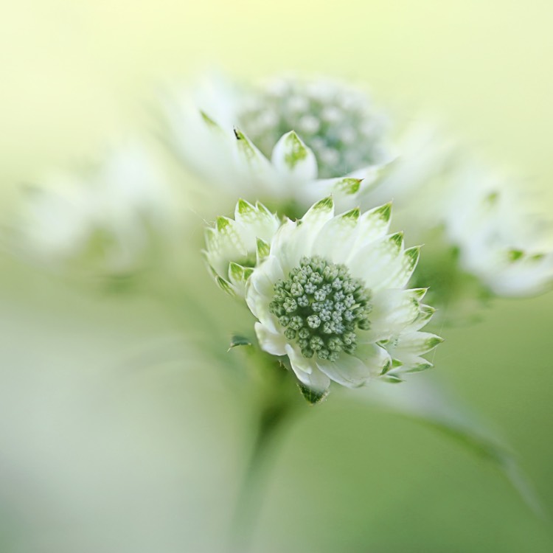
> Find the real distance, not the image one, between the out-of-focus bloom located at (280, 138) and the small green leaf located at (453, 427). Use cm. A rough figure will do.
3 cm.
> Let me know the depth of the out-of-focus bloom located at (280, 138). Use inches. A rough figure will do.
4 in.
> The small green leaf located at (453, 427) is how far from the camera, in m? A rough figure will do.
0.11 m.
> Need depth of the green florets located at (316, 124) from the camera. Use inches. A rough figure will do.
4 in.
